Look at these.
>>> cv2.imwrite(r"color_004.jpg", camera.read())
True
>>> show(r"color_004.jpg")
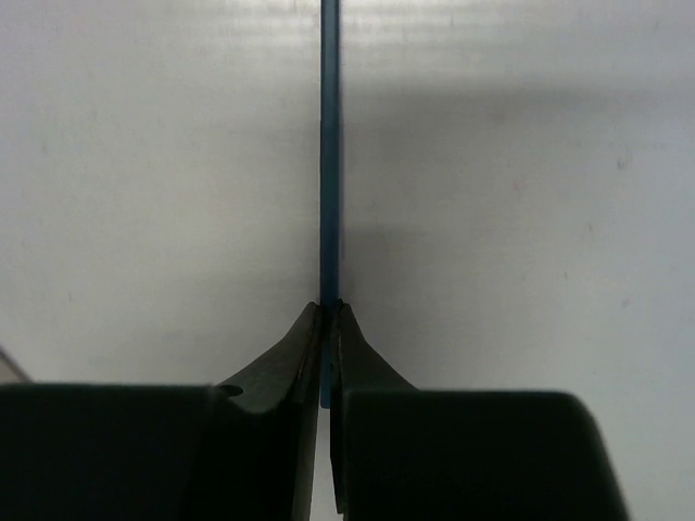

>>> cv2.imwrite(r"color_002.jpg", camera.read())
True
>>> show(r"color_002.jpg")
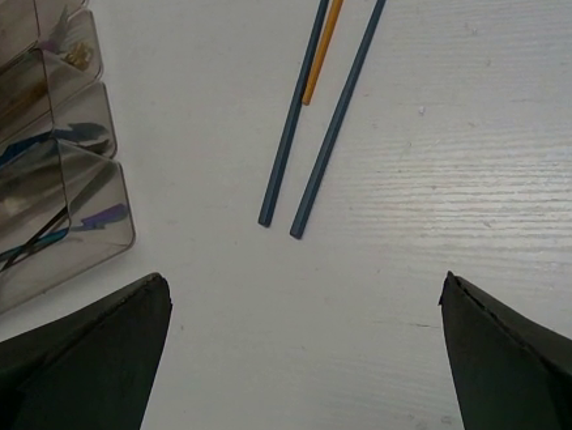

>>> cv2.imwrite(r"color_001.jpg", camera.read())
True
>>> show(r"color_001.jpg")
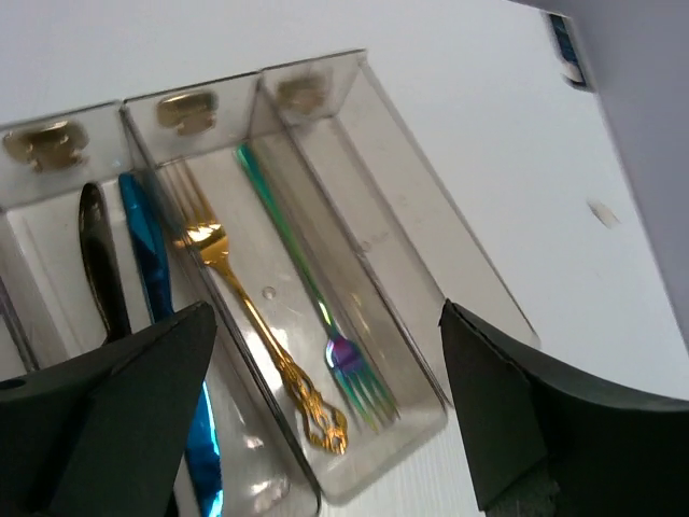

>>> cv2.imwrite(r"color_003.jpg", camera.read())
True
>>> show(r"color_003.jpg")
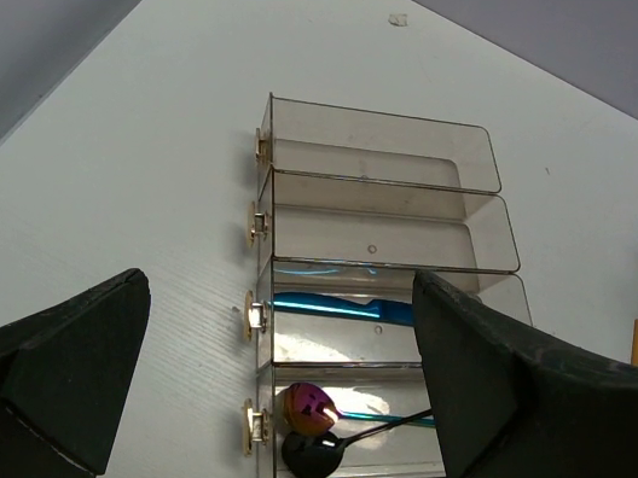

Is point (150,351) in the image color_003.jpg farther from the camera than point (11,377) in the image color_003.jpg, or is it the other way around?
Point (150,351) in the image color_003.jpg.

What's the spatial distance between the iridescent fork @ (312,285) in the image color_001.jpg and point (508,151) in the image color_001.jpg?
24.3 centimetres.

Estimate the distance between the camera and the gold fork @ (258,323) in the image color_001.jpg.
26.6 centimetres.

